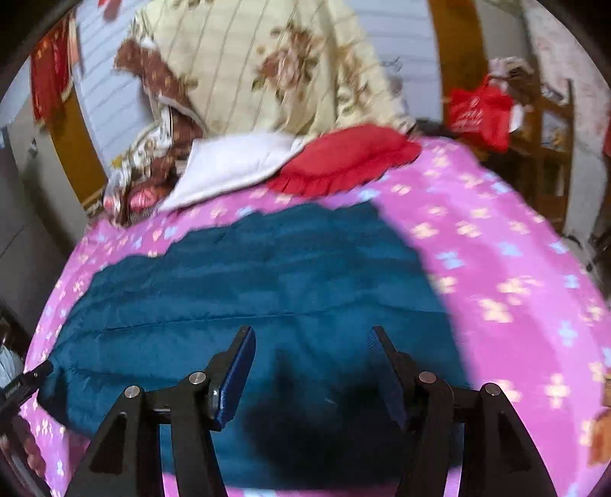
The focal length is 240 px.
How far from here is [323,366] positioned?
0.161 metres

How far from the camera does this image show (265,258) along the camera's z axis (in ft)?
0.747

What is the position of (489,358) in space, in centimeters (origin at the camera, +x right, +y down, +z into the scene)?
(19.5, 9.3, 18.3)

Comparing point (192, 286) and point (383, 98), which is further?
point (383, 98)

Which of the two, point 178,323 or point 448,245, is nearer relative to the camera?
point 178,323

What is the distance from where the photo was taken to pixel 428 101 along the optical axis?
796mm

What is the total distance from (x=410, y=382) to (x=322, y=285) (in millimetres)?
132

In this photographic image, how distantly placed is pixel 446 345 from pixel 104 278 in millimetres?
471

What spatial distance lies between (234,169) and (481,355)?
0.625 meters

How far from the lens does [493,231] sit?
307 mm

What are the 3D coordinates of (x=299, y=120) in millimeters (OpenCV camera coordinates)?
(-28, -560, 744)

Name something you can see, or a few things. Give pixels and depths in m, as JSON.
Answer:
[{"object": "red cushion", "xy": [343, 161], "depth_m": 0.469}]

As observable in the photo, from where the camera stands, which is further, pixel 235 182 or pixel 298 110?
pixel 298 110

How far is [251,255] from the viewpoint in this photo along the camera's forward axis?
0.233 m

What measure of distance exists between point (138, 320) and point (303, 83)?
869mm

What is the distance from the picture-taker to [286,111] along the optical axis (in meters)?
0.685

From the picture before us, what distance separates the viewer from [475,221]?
0.332m

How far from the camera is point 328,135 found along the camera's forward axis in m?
0.528
